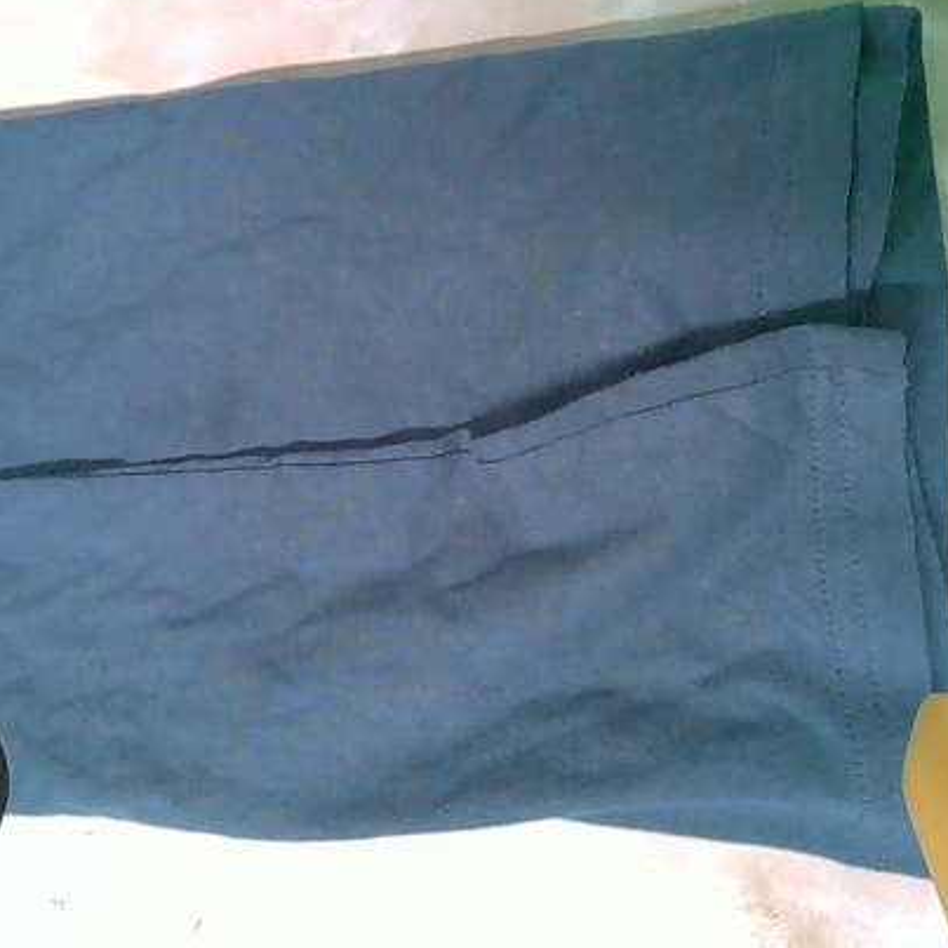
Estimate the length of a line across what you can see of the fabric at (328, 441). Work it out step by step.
True span ≈ 20.5 cm
Opposite edges: (328, 78), (328, 836)
Span in the image = 836 − 78 = 758 px
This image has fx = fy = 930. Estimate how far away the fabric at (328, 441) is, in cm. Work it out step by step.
Depth = focal length × true span ÷ span in the image = 930 × 20.5 ÷ 758 = 25.2 cm
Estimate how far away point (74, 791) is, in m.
0.271
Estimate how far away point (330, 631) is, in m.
0.247
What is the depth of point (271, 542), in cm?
25.4
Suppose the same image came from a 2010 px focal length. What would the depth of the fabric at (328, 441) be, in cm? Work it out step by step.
Depth = focal length × true span ÷ span in the image = 2010 × 20.5 ÷ 758 = 54.4 cm
